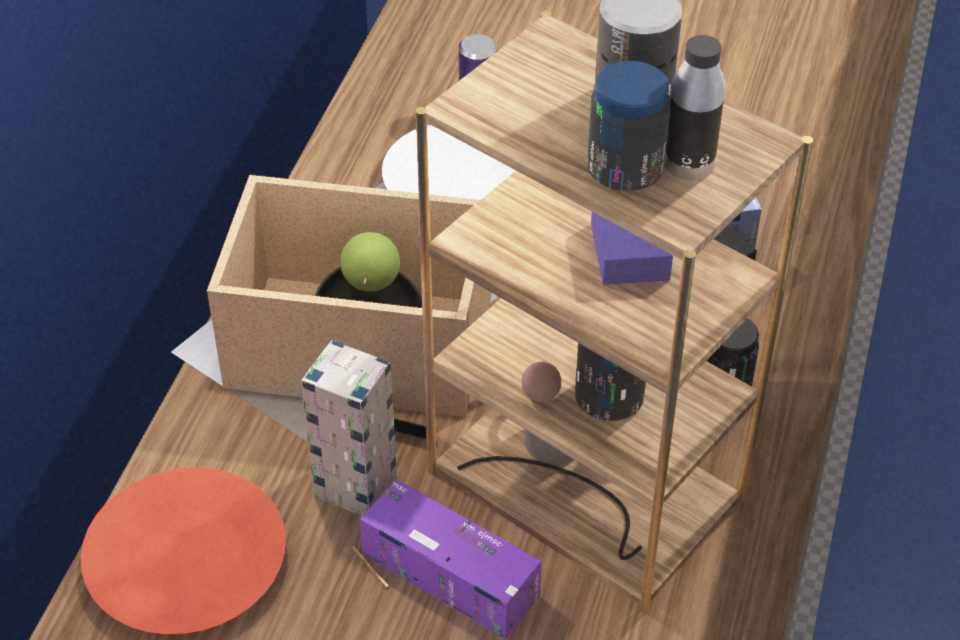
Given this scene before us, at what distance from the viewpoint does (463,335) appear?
1884mm

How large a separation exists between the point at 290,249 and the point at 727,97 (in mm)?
707

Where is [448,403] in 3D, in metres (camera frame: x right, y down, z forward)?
(-0.038, 0.100, 2.036)

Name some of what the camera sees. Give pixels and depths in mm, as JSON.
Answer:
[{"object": "box", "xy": [451, 558], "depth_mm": 1828}, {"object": "ball", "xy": [541, 381], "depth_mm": 1788}]

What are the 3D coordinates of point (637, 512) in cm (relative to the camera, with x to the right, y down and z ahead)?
(17.9, 21.9, 193.9)

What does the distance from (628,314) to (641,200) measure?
7.07 inches

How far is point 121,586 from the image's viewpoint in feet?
6.143

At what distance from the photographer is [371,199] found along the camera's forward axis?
207.5cm

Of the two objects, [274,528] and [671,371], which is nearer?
[671,371]

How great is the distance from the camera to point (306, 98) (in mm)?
3320

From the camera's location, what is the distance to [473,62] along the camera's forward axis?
2.317 m

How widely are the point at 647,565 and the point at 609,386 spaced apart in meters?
0.200

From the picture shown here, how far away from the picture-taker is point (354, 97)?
2460mm

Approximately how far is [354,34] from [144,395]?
3.407ft

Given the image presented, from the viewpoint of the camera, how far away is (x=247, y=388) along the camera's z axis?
2.074 metres

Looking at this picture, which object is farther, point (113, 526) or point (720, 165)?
point (113, 526)

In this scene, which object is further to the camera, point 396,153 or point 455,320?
point 396,153

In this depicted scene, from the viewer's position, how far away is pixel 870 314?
1807 millimetres
